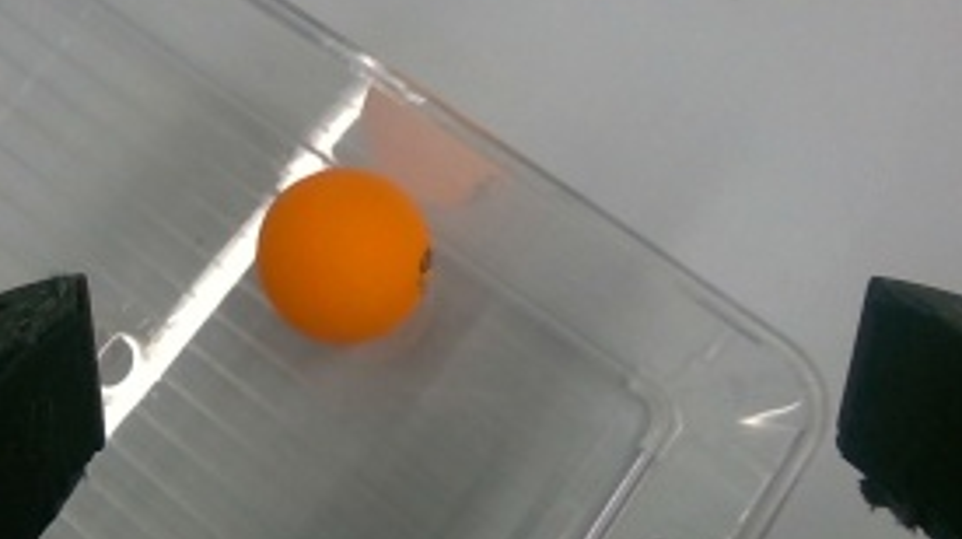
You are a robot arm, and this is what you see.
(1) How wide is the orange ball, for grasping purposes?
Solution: approximately 1.5 in
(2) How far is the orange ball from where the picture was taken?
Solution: approximately 6.4 in
